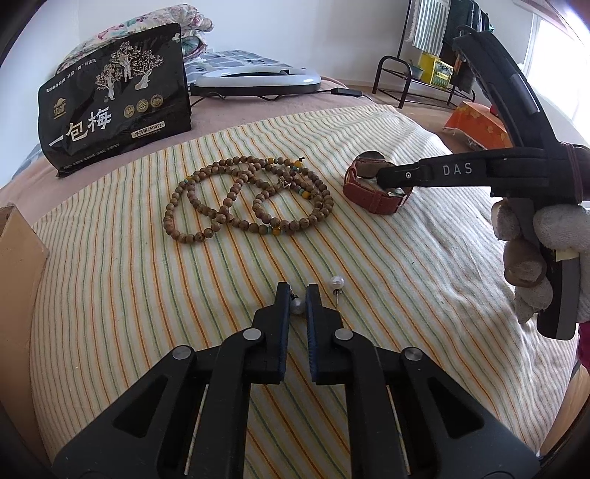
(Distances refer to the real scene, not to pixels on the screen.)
Compute the norm of the vector from the spot at pixel x=297, y=214 to the spot at pixel x=448, y=308. Round it.
around 0.13 metres

What is the distance between the camera and the spot at pixel x=468, y=153? Round it.
around 0.09 metres

How far back from the lens is the spot at pixel x=305, y=123? Round it.
around 0.26 metres

how much further is the spot at pixel x=362, y=72 than the spot at pixel x=200, y=186 from the cam
Round it.
around 1.41 metres

How far from the camera would you say the spot at pixel x=155, y=199 is? Round it.
around 0.16 metres

What's the distance to the spot at pixel x=297, y=214 from the camera position? Round it.
around 0.17 metres

